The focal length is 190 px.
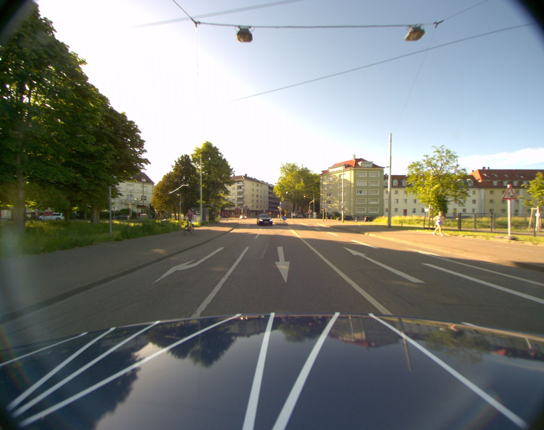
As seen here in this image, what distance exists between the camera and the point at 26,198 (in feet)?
37.1

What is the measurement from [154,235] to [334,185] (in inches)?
2495

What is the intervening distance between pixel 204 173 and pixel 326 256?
29.7m

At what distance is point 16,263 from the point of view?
243 inches

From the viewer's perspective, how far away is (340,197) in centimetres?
6567

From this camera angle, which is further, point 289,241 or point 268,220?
point 268,220

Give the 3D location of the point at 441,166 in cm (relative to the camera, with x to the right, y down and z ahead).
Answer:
(3590, -1067, 4066)

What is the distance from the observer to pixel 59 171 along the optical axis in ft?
40.7

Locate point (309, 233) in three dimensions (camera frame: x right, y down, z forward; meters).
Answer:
(3.50, 1.59, 18.47)

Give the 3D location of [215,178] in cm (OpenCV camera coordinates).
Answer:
(-1034, -699, 3424)

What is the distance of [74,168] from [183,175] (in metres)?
15.1

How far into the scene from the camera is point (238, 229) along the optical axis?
21.7 metres

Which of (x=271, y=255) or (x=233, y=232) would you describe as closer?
(x=271, y=255)

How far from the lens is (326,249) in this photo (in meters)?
10.0

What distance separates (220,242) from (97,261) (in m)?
5.94

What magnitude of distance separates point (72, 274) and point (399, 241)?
16.1 m

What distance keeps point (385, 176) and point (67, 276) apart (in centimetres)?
7694

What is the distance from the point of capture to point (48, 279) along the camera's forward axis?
16.0ft

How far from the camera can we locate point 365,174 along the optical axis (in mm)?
61636

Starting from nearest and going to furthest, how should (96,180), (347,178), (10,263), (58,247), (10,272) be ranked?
(10,272)
(10,263)
(58,247)
(96,180)
(347,178)

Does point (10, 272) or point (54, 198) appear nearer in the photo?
point (10, 272)

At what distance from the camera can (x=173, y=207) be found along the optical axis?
3192 centimetres

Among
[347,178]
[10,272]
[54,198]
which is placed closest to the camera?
[10,272]
